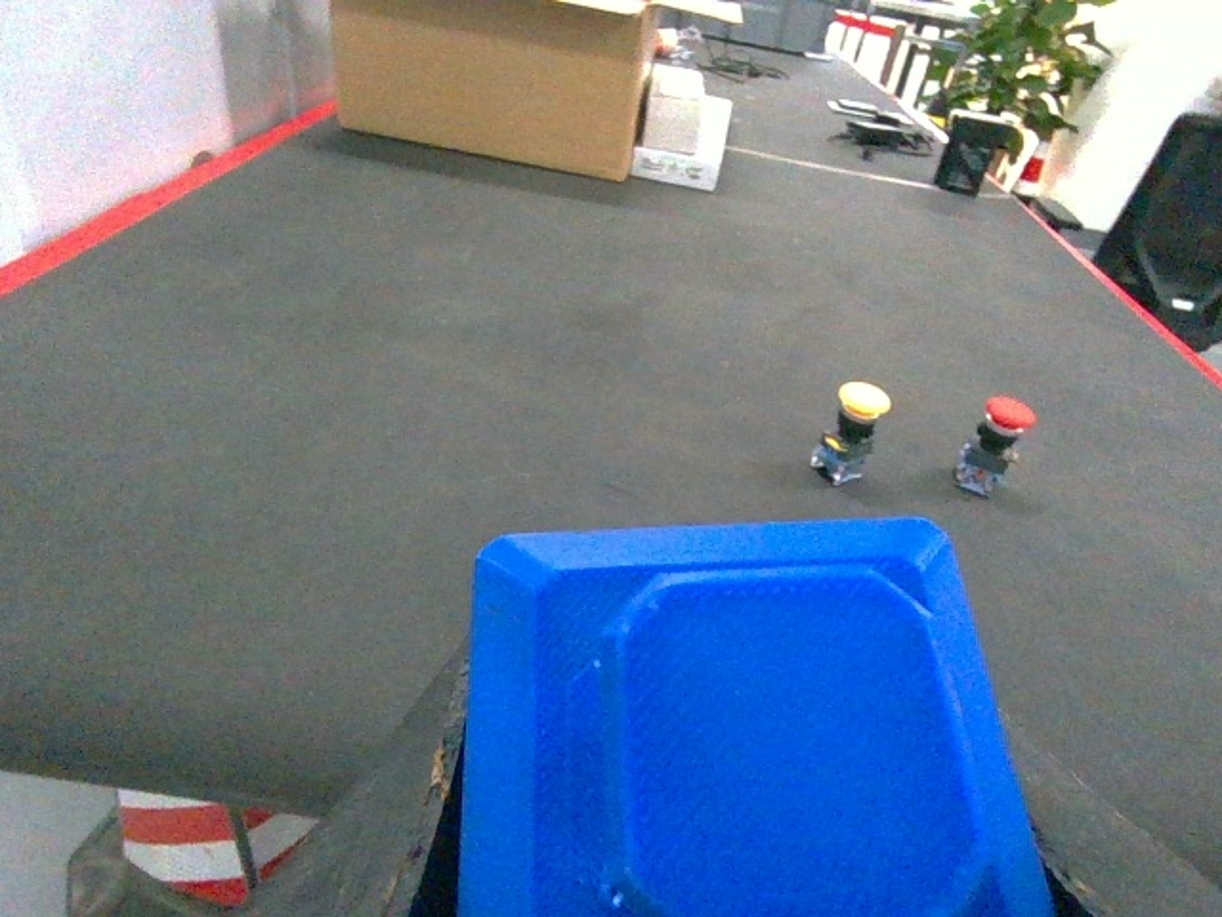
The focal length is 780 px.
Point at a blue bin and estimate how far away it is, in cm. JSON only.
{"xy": [736, 721], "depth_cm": 6.6}
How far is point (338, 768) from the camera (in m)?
0.39
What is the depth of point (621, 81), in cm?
111.1
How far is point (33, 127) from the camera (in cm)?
73.1
